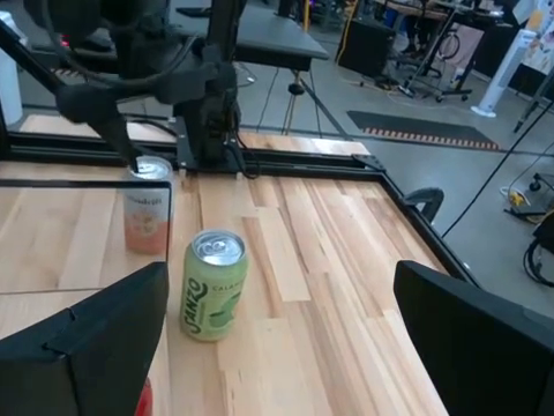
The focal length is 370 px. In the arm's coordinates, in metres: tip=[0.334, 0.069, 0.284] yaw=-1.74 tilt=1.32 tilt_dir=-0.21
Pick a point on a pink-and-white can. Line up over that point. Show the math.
Pink-and-white can: pixel (148, 207)
Where the gripper would land: below the picture
Gap right in the picture ≈ -0.106 m
Gap up in the picture ≈ 0.297 m
Picture right, in the arm's axes = (cos(yaw), sin(yaw)) = (cos(-1.74), sin(-1.74)) = (-0.168, -0.986)
Picture up, in the arm's axes = (-sin(yaw), cos(yaw)) = (0.986, -0.168)
Move = gap right × picture right + gap up × picture up = -0.106 × (-0.168, -0.986) + 0.297 × (0.986, -0.168) = (0.311, 0.055) m
New position = tip + move = (0.334, 0.069) + (0.311, 0.055) = (0.645, 0.124) m
Length of the move = √(0.311² + 0.055²) = 0.316 m
Lined up before the move (within 0.02 m)? 0.316 ≥ 0.02, so no
